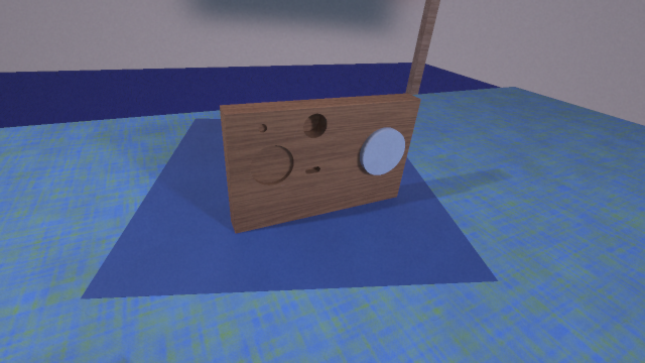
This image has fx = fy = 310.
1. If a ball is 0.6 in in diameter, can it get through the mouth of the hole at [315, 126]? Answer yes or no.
Yes
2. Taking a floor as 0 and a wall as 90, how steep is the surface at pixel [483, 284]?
Around 1 deg
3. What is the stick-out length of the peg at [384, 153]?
Around 0.3 in
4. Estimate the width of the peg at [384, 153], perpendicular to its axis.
Around 2.1 in
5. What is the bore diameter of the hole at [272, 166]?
Around 1.6 in
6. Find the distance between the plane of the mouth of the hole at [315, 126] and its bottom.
Around 0.7 in
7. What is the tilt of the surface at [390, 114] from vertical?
Around 0 deg
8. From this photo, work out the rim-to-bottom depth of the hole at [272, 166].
Around 0.2 in
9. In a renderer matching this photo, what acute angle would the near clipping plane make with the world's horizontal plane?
Around 58 deg
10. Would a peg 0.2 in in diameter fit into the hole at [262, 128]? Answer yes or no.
Yes
